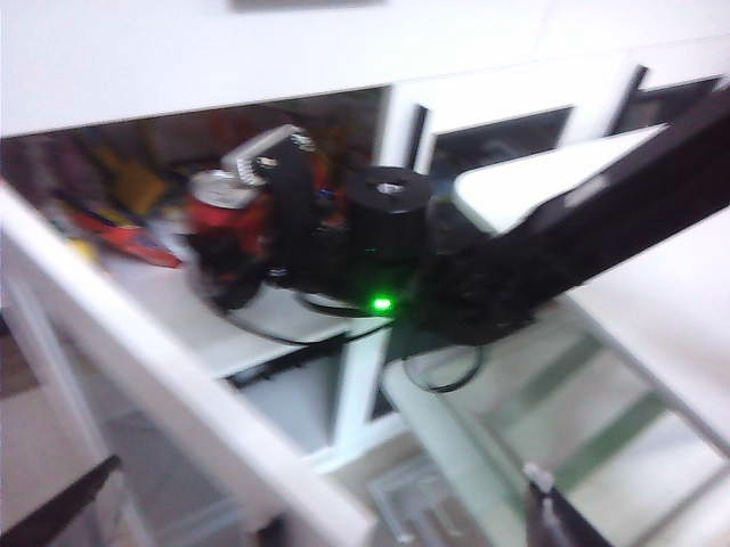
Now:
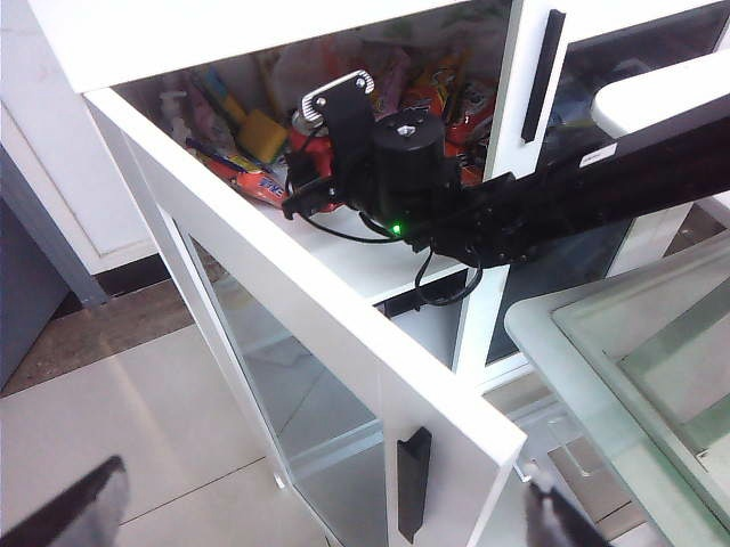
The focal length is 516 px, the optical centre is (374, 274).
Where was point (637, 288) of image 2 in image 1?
[500, 350]
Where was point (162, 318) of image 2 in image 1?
[8, 377]
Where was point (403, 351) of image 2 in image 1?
[258, 441]
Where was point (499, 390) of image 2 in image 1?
[378, 449]
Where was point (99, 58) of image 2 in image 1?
out of view
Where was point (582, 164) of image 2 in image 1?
moved
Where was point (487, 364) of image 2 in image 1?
[368, 423]
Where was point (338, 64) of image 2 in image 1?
[224, 123]
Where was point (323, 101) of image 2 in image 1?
moved
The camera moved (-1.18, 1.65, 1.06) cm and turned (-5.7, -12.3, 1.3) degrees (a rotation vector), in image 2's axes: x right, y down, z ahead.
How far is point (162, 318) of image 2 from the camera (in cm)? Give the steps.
Same point in image 1: (8, 377)
Lens distortion: small
With the camera's turn undone = (8, 377) rotated by (5.7, 12.3, -1.3) degrees = (160, 322)
Parallax in y = 322 − 318 = 4 px, too small to triangulate
Depth ≈ 137.4 cm
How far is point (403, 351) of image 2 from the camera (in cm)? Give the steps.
Same point in image 1: (258, 441)
Lens distortion: small
With the camera's turn undone = (258, 441) rotated by (5.7, 12.3, -1.3) degrees = (375, 384)
Parallax in y = 384 − 351 = 33 px
Pixels from centre = 384 − 274 = 110 px
Depth = (focal length × move down − pixels from centre × move ahead) ÷ parallax = (516 × 1.65 − 110 × 1.06) ÷ 33 = (851.4 − 116.6) ÷ 33 = 734.8 ÷ 33 = 22.3 cm
